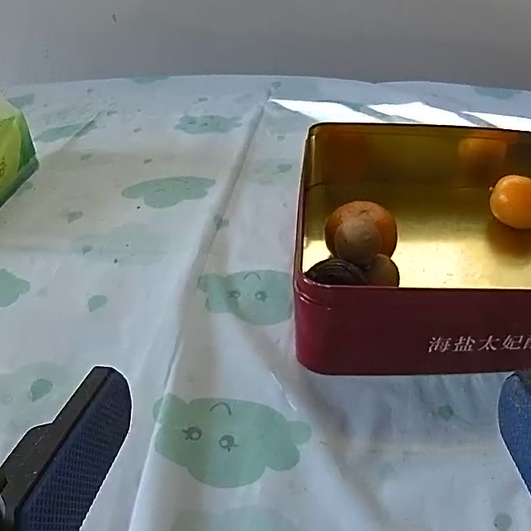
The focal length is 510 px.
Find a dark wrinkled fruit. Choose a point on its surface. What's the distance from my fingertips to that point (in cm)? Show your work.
Where the fingertips would meet: pixel (310, 363), depth ≈ 13.1 cm
Dark wrinkled fruit: pixel (335, 270), depth ≈ 24.3 cm
Forward = object depth - fingertip depth = 24.3 - 13.1 = 11.2 cm
Right of the fingertips ≈ 1.2 cm
Down from the fingertips ≈ -1.6 cm
Total distance = sqrt(forward^2 + right^2 + down^2) = sqrt(11.2^2 + 1.2^2 + (-1.6)^2) = 11.4 cm
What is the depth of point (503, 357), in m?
0.220
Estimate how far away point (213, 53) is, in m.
0.699
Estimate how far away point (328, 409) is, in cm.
21.2
